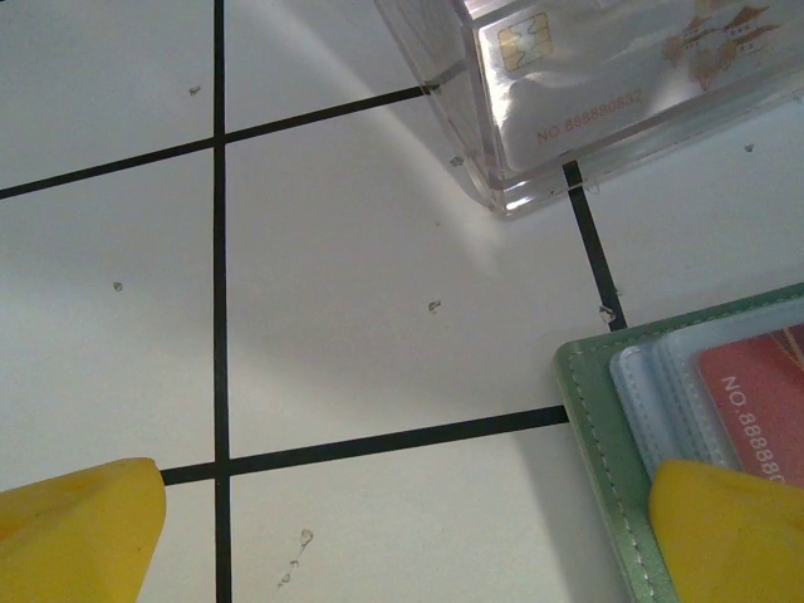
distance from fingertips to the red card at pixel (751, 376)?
The fingertips are 7.1 cm from the red card at pixel (751, 376).
